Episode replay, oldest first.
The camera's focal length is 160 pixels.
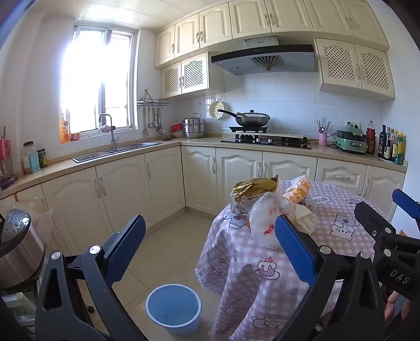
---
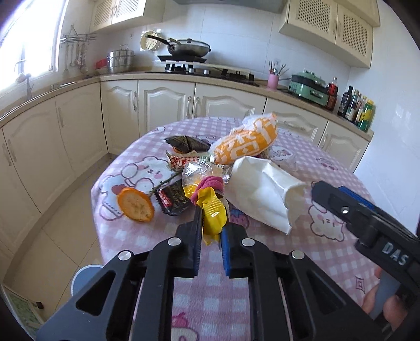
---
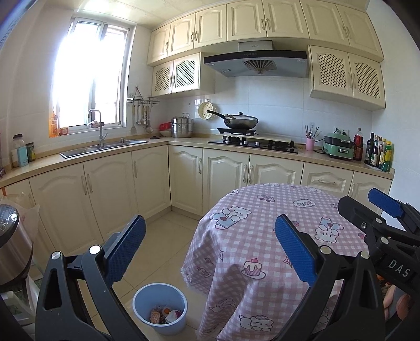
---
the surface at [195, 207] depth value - 157.6 centimeters
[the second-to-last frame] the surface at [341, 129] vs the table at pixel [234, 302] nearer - The table at pixel [234, 302]
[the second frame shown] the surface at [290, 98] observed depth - 74.6 centimeters
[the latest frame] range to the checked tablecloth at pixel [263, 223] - 41.1 centimeters
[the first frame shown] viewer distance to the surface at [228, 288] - 31.1 centimeters
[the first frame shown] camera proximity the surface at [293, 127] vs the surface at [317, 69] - The surface at [317, 69]
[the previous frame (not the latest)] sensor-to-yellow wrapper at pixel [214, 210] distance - 11.1 centimeters
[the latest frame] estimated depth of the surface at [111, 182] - 105.4 centimeters
